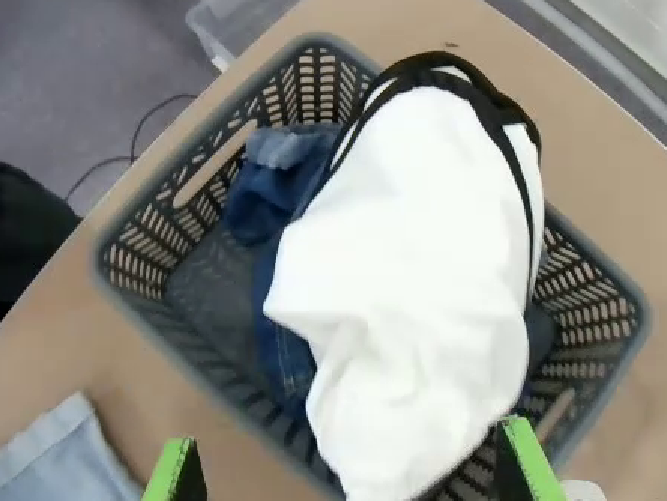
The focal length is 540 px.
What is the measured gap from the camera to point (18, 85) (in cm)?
133.7

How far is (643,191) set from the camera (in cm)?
42.1

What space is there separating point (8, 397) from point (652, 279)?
0.60 metres

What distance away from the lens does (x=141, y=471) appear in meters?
0.42

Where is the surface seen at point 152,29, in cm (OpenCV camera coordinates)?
(-47.9, -59.0, 131.1)

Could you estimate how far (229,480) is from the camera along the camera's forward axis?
0.43 meters

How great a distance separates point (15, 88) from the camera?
1338 mm

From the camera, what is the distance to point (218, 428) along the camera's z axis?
1.407ft

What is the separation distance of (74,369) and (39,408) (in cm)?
5.3

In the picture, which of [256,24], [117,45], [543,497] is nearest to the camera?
[543,497]

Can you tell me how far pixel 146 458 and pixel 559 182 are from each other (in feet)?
1.38

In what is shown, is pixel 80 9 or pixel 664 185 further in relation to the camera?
pixel 80 9

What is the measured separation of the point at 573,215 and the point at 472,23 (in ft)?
0.59

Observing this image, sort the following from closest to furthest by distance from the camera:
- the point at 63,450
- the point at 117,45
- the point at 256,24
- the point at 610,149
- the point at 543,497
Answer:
the point at 543,497
the point at 63,450
the point at 610,149
the point at 256,24
the point at 117,45

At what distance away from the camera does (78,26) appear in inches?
51.95

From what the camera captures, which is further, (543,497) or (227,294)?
(227,294)

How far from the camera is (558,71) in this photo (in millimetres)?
414

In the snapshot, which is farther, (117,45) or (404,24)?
(117,45)

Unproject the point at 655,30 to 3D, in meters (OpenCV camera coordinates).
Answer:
(0.890, -0.612, 1.233)

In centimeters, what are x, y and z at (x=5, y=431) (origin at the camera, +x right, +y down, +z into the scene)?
(-30.9, 16.8, 42.6)

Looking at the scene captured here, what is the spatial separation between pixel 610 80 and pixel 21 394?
1542 millimetres

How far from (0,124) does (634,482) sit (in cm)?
166.2

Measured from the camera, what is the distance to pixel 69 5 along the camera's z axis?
4.326 ft
